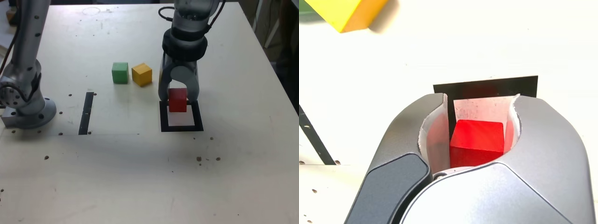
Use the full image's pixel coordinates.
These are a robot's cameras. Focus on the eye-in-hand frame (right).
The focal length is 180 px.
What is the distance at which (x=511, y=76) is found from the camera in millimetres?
167

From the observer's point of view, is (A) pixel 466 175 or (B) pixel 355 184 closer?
(A) pixel 466 175

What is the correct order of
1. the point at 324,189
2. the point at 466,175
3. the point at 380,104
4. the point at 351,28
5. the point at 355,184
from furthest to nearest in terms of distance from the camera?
the point at 324,189
the point at 355,184
the point at 380,104
the point at 351,28
the point at 466,175

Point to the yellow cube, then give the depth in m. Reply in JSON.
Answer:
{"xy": [343, 13], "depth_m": 0.122}

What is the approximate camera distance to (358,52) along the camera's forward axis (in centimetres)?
17.7

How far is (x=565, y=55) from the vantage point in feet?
0.50

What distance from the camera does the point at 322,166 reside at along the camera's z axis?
27.3 centimetres

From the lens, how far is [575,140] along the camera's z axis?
69 millimetres

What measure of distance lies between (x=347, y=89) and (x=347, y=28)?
0.279 feet

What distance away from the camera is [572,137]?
2.75 inches

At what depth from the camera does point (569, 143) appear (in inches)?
2.65

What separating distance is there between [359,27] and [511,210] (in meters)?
0.16

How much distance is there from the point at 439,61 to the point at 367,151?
6.27 inches

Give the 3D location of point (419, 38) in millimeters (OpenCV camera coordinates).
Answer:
(-25, -66, 163)

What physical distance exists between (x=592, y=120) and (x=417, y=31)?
0.19 meters

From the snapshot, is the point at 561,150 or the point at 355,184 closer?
the point at 561,150

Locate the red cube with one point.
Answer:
[477,140]

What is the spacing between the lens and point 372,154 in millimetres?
245

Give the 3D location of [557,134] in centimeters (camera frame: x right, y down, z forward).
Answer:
(4.3, 0.9, 7.1)
